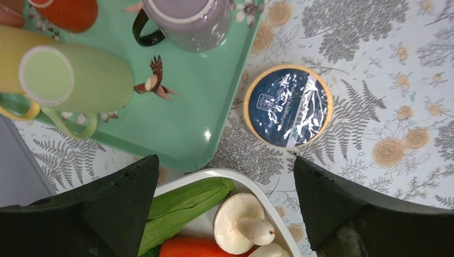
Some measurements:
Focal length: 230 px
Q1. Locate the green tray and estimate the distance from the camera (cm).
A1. (177,118), 32.2 cm

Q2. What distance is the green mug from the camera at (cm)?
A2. roughly 22.8 cm

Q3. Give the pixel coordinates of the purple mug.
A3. (187,19)

